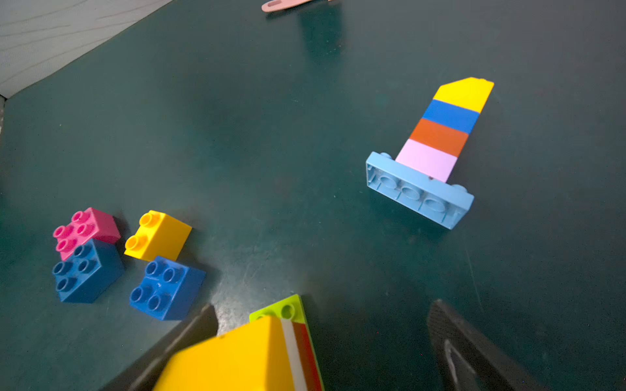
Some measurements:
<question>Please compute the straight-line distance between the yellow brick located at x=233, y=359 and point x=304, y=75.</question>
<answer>They're about 263 millimetres apart.</answer>
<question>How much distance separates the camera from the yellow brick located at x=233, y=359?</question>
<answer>It's 54 millimetres away.</answer>
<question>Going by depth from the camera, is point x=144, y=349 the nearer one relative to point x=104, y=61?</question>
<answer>Yes</answer>
